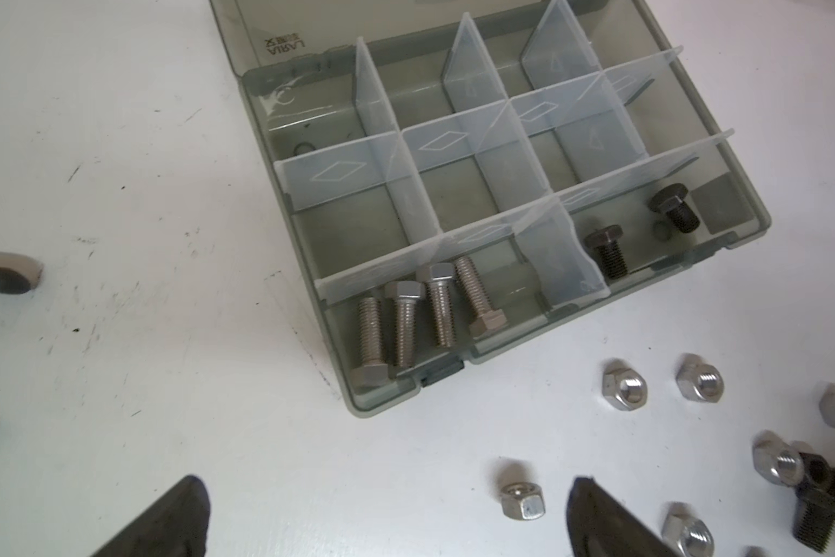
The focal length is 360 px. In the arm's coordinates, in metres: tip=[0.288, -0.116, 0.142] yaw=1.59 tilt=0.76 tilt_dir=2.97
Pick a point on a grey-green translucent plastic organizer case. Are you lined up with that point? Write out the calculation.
Grey-green translucent plastic organizer case: at (380, 399)
Spot straight below the gripper: (351, 443)
Offset right in the picture ≈ 0.009 m
Offset up in the picture ≈ 0.024 m
Picture right, in the arm's axes = (cos(yaw), sin(yaw)) = (cos(1.59), sin(1.59)) = (-0.019, 1.000)
Picture up, in the arm's axes = (-sin(yaw), cos(yaw)) = (-1.000, -0.019)
Move = offset right × picture right + offset up × picture up = 0.009 × (-0.019, 1.000) + 0.024 × (-1.000, -0.019) = (-0.024, 0.009) m
Target = tip + move = (0.288, -0.116) + (-0.024, 0.009) = (0.264, -0.107) m
Distance to move = √((-0.024)² + 0.009²) = 0.026 m
Lined up (within 0.02 m)? 0.026 ≥ 0.02, so no
